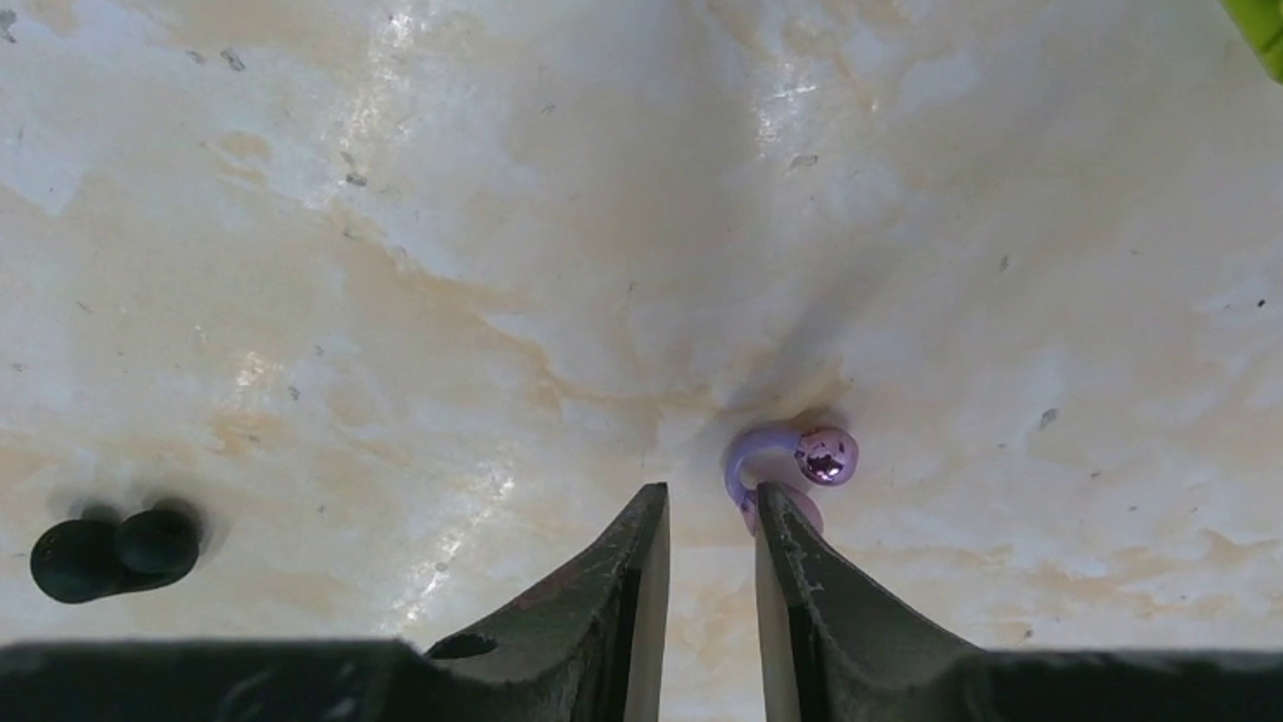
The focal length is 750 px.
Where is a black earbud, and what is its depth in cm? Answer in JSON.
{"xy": [99, 557], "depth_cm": 14.9}
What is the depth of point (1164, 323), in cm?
15.7
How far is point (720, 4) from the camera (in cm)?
11.2
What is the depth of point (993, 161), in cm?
13.2
